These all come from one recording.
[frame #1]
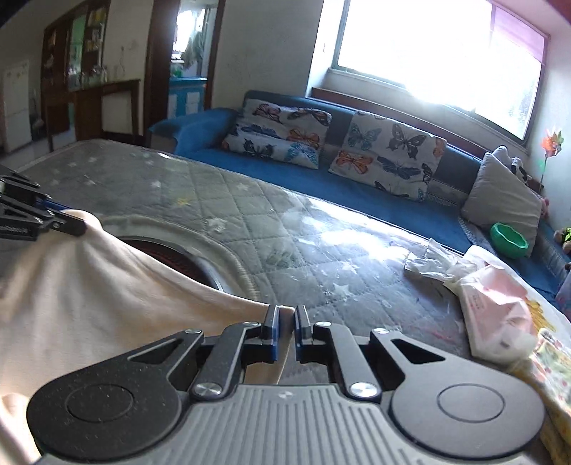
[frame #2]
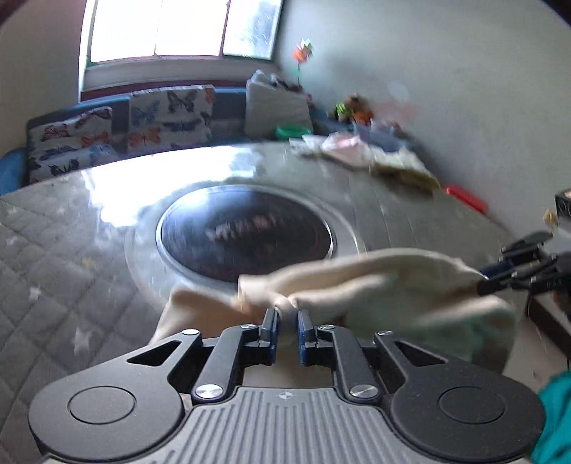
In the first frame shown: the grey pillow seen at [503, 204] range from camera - 123cm.
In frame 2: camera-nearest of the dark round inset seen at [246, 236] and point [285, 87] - The dark round inset seen at [246, 236].
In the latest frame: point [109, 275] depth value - 24cm.
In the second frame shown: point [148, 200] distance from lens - 38cm.
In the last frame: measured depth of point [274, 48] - 246cm.
